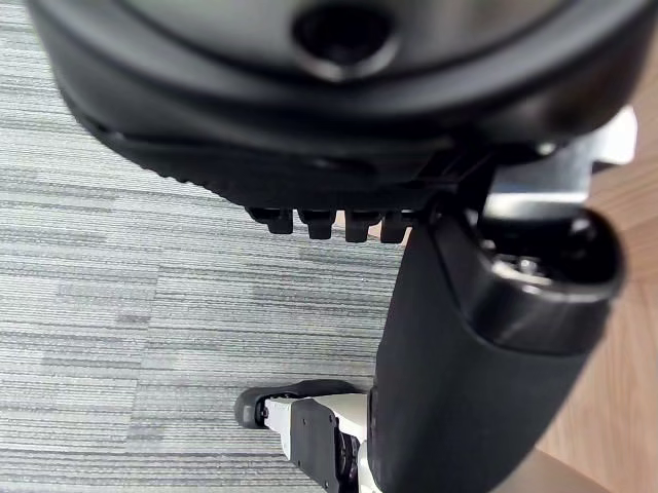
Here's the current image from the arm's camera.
Camera distance of the point at 95,385?
A: 0.179 m
B: 0.460 m
C: 0.738 m
D: 0.287 m
B: 0.460 m
What's the distance to the point at 24,67 from the camera position?
A: 0.520 m
B: 0.256 m
C: 0.126 m
D: 0.062 m
A: 0.520 m
How much distance separates the camera from the point at 321,320?
A: 2.090 m
B: 0.528 m
C: 1.321 m
D: 0.835 m
B: 0.528 m
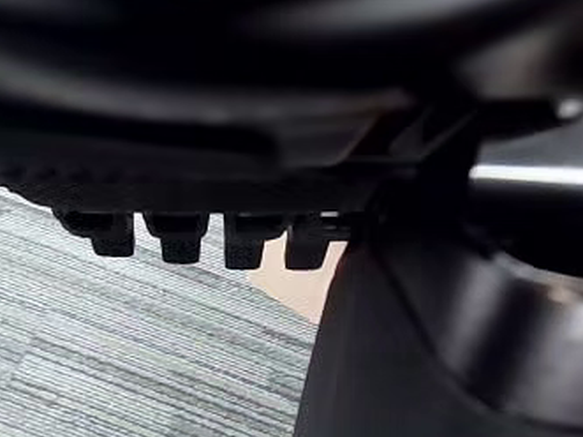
Camera distance of the point at 189,305?
A: 2.422 m
B: 0.521 m
C: 1.451 m
D: 0.870 m
B: 0.521 m
What's the distance to the point at 365,252 from the camera position?
A: 0.023 m
B: 0.112 m
C: 0.066 m
D: 0.039 m
C: 0.066 m
How much distance separates the camera from the point at 46,154?
A: 0.028 m
B: 0.113 m
C: 0.228 m
D: 0.056 m
D: 0.056 m
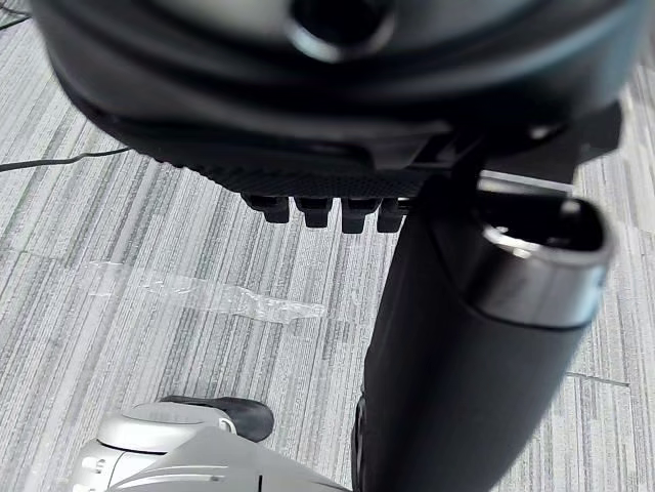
Camera distance of the point at 199,259?
A: 0.321 m
B: 0.097 m
C: 0.176 m
D: 0.584 m
D: 0.584 m
What's the distance to the point at 81,149 from the camera position?
A: 1.093 m
B: 0.619 m
C: 1.932 m
D: 0.350 m
B: 0.619 m
How much distance separates the camera from the point at 258,267?
A: 1.294 m
B: 0.602 m
C: 2.780 m
B: 0.602 m
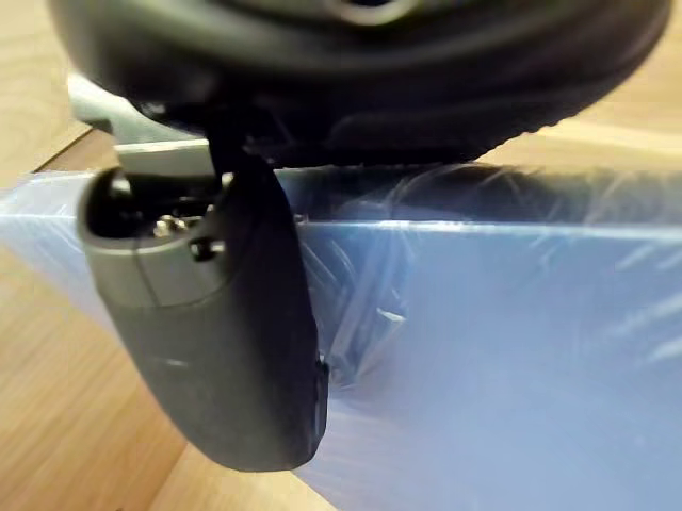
Camera distance of the point at 525,329?
A: 0.111 m
B: 0.071 m
B: 0.071 m
What's the distance to the point at 442,88 from the camera position?
A: 0.045 m
B: 0.096 m
A: 0.045 m
How much distance separates the camera from the point at 283,447?
A: 0.123 m
B: 0.072 m
B: 0.072 m
